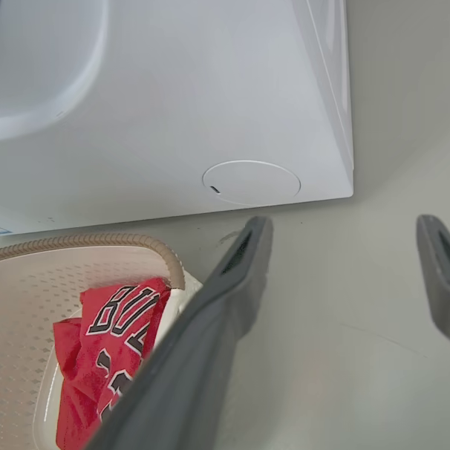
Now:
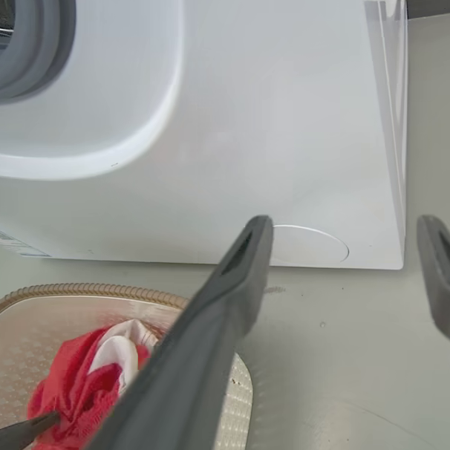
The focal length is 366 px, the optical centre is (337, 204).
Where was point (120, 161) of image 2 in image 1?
[60, 111]
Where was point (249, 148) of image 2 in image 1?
[181, 81]
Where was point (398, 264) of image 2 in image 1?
[348, 192]
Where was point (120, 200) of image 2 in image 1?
[68, 155]
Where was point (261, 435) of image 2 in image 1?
[240, 358]
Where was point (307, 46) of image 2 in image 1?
out of view
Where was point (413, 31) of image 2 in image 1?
out of view
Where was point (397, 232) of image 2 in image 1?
[339, 156]
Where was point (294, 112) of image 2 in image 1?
[216, 37]
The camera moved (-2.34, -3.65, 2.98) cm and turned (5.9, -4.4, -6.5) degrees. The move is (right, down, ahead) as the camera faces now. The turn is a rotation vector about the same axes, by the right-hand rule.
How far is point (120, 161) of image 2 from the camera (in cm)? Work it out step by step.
In image 1: (60, 111)
Lens distortion: too large to triangulate
Estimated depth: about 30.9 cm
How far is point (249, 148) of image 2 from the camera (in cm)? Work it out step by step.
In image 1: (181, 81)
Lens distortion: small
Corrected for the turn = (181, 81) rotated by (-5.9, 4.4, 6.5) degrees = (229, 110)
Disparity in y = 110 - 148 = -38 px
Pixels from centre = 110 - 204 = -94 px
Depth = (focal length * move down - pixels from centre * move ahead) / disparity = (366 * (-3.65) - (-94) * 2.98) / (-38) = (-1335.9 - (-280.12)) / (-38) = -1055.78 / (-38) = 27.8 cm
